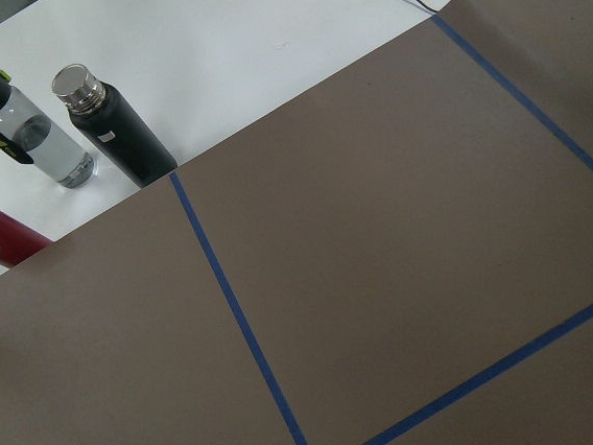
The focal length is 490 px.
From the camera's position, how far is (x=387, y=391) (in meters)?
0.468

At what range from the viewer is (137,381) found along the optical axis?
1.732 feet

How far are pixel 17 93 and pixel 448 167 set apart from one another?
0.571 metres

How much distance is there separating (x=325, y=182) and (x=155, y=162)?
0.869 feet

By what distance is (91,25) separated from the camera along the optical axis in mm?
966

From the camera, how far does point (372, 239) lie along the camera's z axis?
536mm

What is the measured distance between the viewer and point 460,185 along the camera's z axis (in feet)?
1.768

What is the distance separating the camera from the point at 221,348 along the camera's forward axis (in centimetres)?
52.2

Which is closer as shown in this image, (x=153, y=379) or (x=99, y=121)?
(x=153, y=379)

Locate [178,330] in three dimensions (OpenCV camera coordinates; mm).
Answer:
(-133, 122, 542)

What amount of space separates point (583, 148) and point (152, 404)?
1.751ft

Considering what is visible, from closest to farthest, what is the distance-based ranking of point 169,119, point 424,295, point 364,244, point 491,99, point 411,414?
point 411,414
point 424,295
point 364,244
point 491,99
point 169,119

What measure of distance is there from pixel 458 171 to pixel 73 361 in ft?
1.606

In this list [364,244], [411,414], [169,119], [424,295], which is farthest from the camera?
[169,119]

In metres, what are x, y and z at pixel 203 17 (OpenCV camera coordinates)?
(-0.174, -0.382, 0.901)

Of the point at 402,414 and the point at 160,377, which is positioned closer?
the point at 402,414

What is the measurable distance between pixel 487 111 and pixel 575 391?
311mm

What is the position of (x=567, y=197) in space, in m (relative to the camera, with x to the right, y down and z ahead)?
(0.279, -0.025, 0.507)

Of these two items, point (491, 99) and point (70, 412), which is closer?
point (70, 412)

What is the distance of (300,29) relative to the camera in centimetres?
83.4

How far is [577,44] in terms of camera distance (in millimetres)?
579

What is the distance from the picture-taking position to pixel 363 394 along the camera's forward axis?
1.546 feet

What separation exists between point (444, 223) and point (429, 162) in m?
0.077
